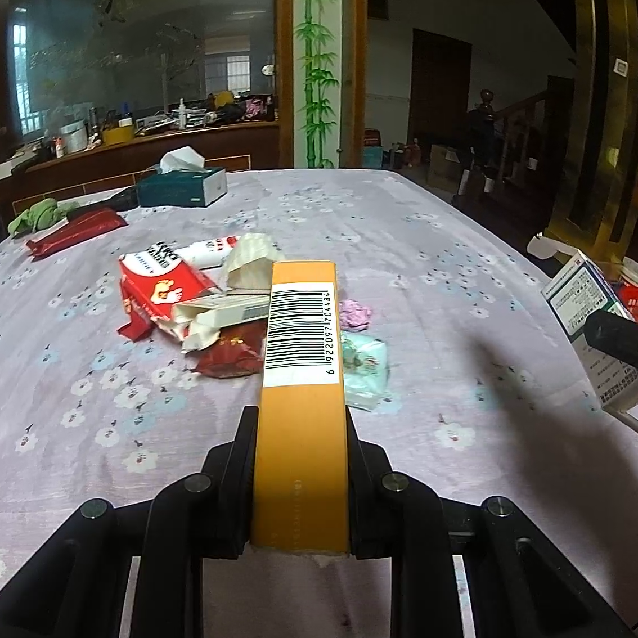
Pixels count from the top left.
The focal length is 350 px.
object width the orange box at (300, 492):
2.4 cm.
